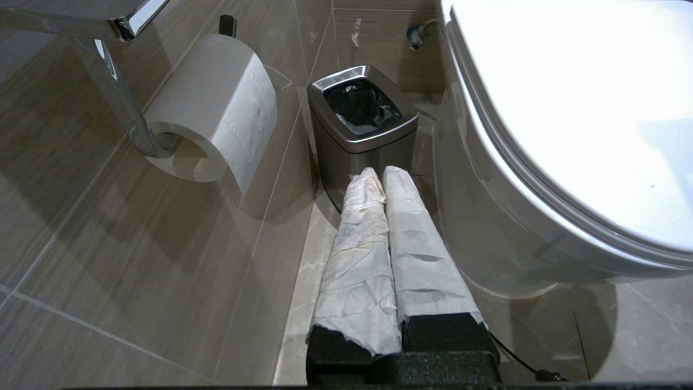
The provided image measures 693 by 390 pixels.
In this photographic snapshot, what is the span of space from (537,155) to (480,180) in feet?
0.343

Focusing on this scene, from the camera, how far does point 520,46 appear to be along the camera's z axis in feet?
1.660

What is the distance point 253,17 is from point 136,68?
244 millimetres

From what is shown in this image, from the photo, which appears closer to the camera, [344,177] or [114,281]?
[114,281]

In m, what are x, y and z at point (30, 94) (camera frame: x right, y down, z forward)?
(-0.178, -0.059, 0.199)

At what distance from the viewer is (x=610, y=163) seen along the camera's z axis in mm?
389

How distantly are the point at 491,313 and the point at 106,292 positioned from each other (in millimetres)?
674

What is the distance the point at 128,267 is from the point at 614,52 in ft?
2.130

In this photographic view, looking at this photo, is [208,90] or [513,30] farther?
[513,30]

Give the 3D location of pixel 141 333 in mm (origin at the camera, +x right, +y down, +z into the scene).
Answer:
(-177, 116, 304)

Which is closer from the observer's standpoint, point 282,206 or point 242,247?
point 242,247

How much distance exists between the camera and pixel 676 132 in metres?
0.415

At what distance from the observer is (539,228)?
422mm

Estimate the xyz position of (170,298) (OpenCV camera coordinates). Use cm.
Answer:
(-16.8, 9.4, 33.8)

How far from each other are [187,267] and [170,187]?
3.47 inches

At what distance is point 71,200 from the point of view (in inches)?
8.99

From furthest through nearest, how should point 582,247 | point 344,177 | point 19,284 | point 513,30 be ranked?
point 344,177, point 513,30, point 582,247, point 19,284

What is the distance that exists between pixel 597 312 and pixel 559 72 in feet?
1.667

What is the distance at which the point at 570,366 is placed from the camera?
65.1 cm

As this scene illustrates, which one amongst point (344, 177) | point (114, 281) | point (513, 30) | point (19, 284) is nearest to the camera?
point (19, 284)

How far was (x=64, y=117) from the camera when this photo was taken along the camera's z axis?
219 millimetres

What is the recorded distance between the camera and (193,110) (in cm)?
23.4

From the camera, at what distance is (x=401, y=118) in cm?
68.6
